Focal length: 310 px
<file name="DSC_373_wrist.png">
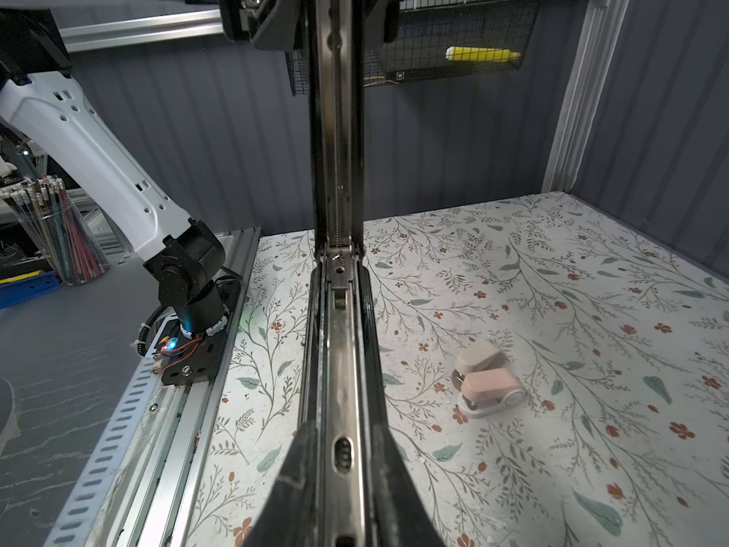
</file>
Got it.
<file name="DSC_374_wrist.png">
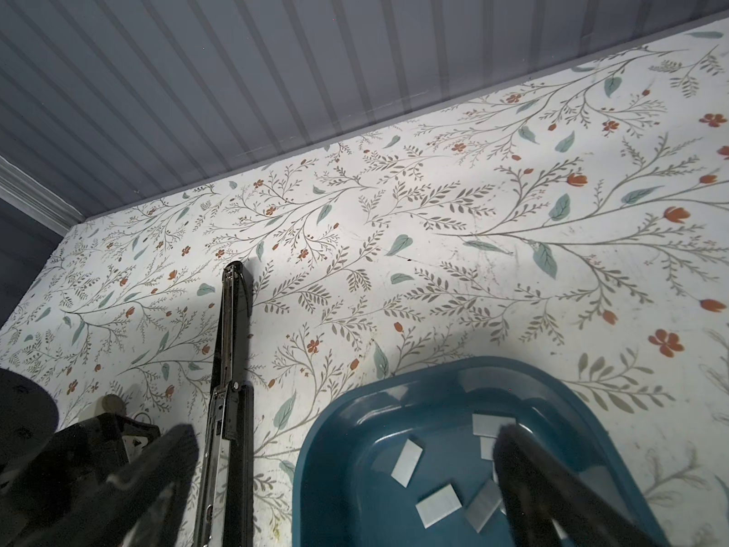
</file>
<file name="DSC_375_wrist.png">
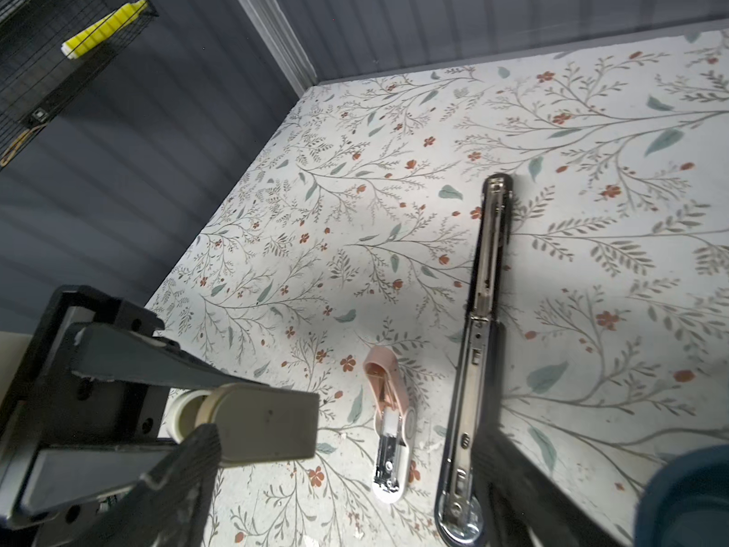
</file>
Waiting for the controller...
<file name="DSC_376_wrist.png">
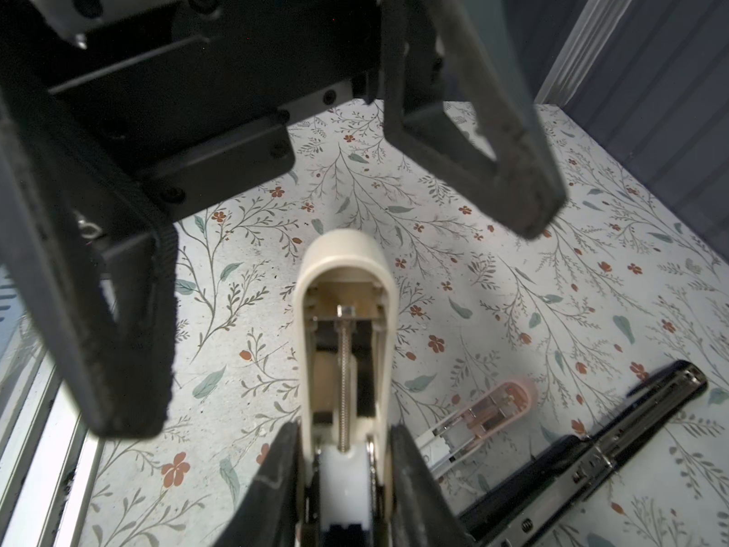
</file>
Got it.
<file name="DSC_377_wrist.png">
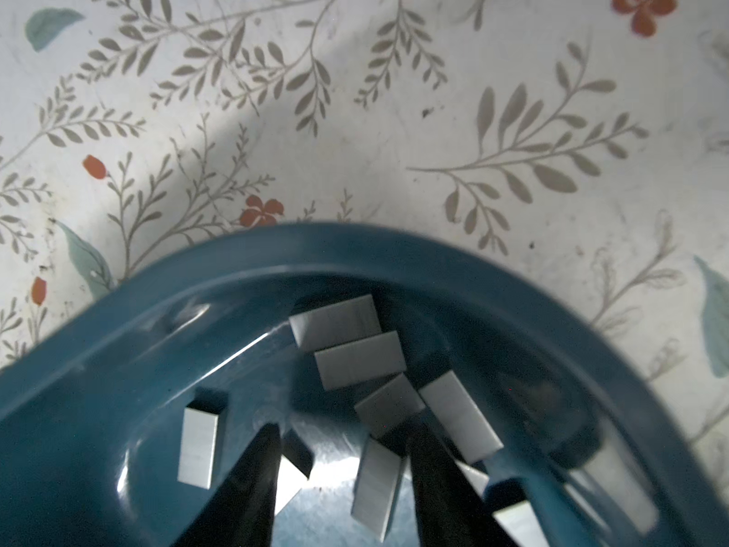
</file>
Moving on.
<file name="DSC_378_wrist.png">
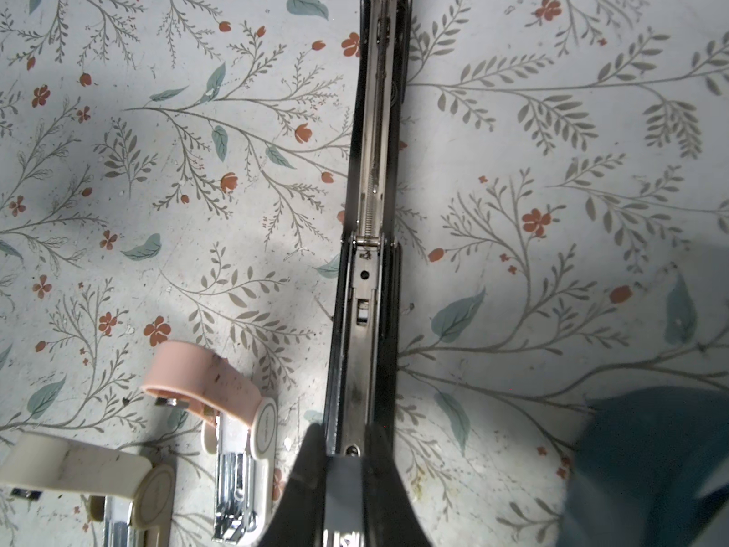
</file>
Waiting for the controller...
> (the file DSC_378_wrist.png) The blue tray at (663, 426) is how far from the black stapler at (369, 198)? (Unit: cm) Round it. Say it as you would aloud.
Thirteen centimetres.
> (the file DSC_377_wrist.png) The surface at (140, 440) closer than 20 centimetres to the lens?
Yes.
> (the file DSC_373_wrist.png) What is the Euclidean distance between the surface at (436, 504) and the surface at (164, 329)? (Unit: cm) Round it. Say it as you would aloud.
Forty-three centimetres.
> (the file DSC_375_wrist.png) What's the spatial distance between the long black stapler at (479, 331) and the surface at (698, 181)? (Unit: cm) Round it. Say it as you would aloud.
Twenty centimetres.
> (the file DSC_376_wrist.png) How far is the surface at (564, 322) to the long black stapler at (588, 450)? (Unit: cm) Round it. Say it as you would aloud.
Thirteen centimetres.
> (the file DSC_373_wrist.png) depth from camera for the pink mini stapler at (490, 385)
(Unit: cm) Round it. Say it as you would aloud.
Thirty-two centimetres.
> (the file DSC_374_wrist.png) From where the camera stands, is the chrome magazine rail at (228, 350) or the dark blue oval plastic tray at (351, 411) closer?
The dark blue oval plastic tray.
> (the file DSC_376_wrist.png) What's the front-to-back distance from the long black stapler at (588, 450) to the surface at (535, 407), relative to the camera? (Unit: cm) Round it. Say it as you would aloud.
Four centimetres.
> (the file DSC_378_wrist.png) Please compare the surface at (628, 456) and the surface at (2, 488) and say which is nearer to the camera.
The surface at (628, 456).
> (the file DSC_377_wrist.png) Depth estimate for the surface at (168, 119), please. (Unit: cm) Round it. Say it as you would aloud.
Ten centimetres.
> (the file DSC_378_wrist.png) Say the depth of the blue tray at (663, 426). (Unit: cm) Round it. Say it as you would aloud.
Ten centimetres.
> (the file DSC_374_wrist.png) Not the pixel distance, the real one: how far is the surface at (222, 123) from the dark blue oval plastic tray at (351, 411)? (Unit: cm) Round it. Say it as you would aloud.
Forty-nine centimetres.
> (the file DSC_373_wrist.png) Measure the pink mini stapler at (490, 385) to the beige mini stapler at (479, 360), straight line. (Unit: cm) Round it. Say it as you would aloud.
Three centimetres.
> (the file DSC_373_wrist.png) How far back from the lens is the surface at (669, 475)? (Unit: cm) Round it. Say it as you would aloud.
Twenty-nine centimetres.
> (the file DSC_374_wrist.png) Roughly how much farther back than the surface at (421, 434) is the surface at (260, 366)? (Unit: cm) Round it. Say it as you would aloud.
Eight centimetres.
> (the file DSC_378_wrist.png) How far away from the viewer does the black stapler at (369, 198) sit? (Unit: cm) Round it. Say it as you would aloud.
Fourteen centimetres.
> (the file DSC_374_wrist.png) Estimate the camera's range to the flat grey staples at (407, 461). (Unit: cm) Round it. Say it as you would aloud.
Twenty-two centimetres.
